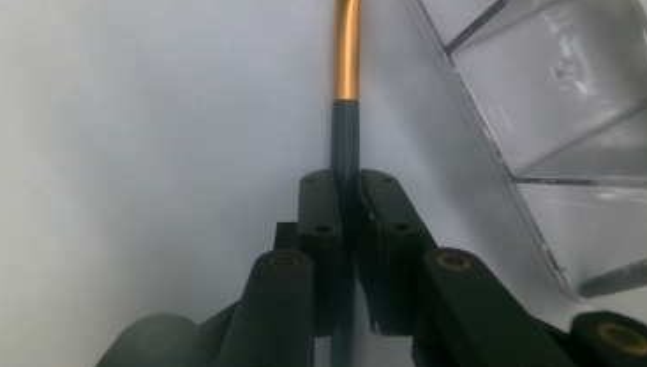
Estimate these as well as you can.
Looking through the camera, the gold metal ferrule located at <346, 74> is about 10.7 centimeters away.
Looking through the camera, the spot at pixel <111, 235> is about 11.4 centimeters away.
Looking through the camera, the spot at pixel <81, 293> is about 11.4 centimeters away.
Looking through the camera, the spot at pixel <66, 196> is about 11.3 centimeters away.
Looking through the camera, the spot at pixel <270, 274> is about 6.5 centimeters away.
Looking through the camera, the spot at pixel <411, 39> is about 11.3 centimeters away.
The spot at pixel <632, 170> is at a depth of 11.4 centimeters.
